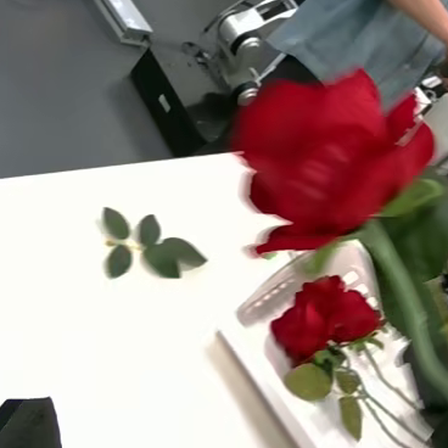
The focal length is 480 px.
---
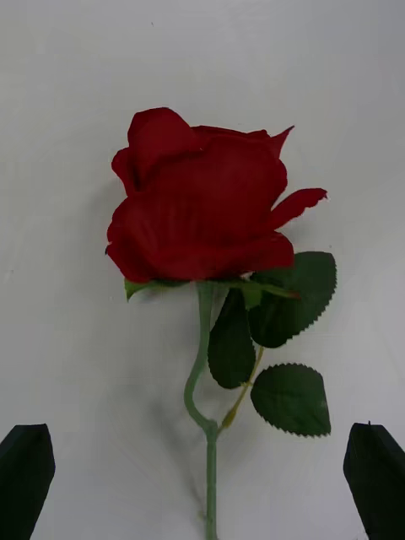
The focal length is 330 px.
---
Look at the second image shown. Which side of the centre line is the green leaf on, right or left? right
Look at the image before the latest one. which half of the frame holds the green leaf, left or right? right
